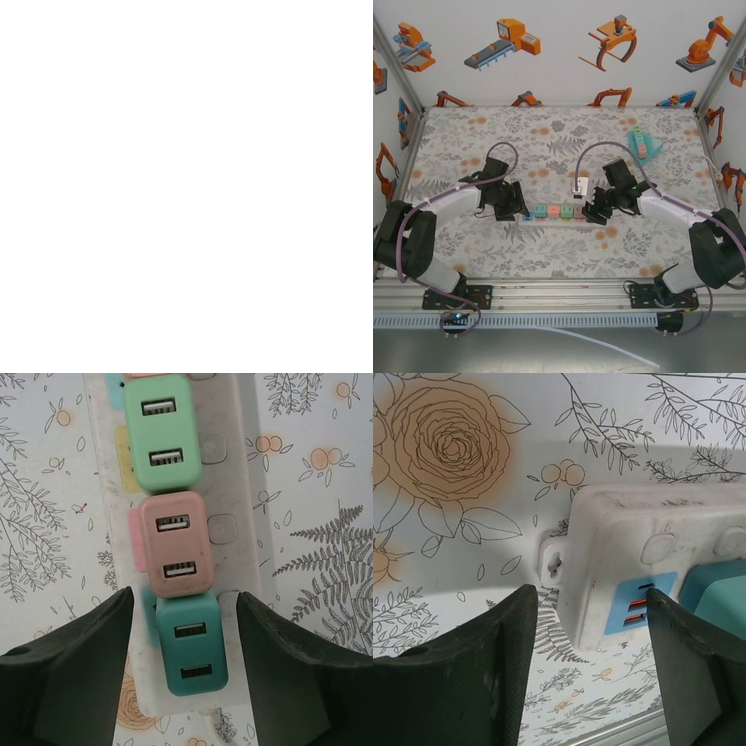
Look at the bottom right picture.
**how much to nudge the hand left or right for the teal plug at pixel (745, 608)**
Looks like 6.3 centimeters to the right.

